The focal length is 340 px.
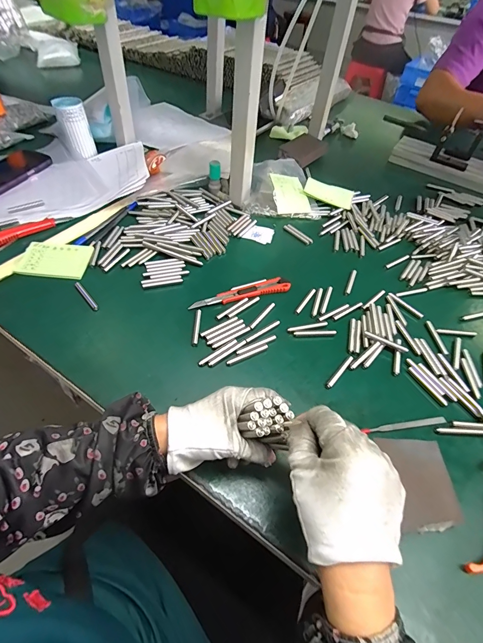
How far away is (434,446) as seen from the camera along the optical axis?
1.151ft

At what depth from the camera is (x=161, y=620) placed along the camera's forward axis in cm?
38.8

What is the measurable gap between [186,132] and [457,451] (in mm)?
915

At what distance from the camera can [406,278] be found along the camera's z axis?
55.5cm

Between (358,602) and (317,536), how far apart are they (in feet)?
0.125

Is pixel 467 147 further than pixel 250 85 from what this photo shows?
Yes

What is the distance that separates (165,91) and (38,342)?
121.8cm

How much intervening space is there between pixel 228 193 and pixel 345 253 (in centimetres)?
25.5

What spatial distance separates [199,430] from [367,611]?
17.2cm

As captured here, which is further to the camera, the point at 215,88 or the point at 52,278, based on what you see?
the point at 215,88

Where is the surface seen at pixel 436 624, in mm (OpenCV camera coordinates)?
(161, 251, 278)

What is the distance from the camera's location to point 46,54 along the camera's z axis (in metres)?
1.179

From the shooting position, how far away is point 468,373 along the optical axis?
437 mm

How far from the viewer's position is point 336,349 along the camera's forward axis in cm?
44.8

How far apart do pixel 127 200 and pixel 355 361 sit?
1.625ft

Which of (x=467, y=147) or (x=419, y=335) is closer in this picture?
(x=419, y=335)

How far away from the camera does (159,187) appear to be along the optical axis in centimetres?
66.3

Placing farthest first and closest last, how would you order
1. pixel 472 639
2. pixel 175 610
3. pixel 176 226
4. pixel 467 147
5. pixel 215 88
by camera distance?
pixel 215 88, pixel 467 147, pixel 176 226, pixel 175 610, pixel 472 639

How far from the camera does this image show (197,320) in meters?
0.458

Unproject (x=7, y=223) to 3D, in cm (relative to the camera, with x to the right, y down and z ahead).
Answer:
(-39.8, -16.7, 57.2)

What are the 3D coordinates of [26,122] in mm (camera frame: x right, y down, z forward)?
(-525, -486, 822)

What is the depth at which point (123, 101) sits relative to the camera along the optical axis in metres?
0.681

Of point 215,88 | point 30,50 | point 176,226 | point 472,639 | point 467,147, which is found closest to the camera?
point 472,639
